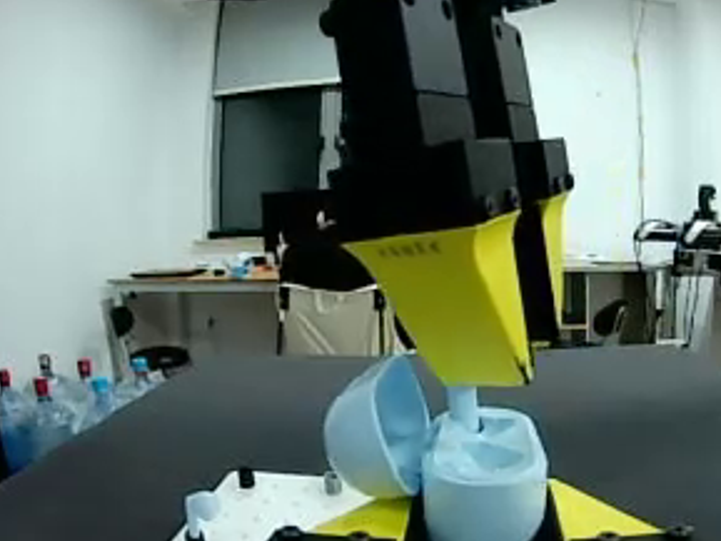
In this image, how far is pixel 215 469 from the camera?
14.12 inches

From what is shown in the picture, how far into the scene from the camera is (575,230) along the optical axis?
2.673 meters

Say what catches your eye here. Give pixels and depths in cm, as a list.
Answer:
- lid (375, 422): 9.9 cm

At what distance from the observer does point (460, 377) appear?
0.330ft

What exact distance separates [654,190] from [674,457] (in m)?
2.753

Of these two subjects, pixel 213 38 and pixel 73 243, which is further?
pixel 213 38

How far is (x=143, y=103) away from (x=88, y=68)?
528mm

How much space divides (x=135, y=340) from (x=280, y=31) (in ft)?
6.743

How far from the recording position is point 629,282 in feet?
7.666

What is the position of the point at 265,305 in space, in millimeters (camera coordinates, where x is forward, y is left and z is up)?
(2898, 532, -189)

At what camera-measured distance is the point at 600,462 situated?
0.326m

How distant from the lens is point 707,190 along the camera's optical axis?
5.880 ft

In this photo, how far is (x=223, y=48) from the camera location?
316.4 centimetres

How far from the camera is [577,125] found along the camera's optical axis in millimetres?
2677

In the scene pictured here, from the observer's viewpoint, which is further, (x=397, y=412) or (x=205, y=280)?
(x=205, y=280)

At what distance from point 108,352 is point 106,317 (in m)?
0.177

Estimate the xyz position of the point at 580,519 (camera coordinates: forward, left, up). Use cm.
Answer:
(8.4, -3.9, -4.7)
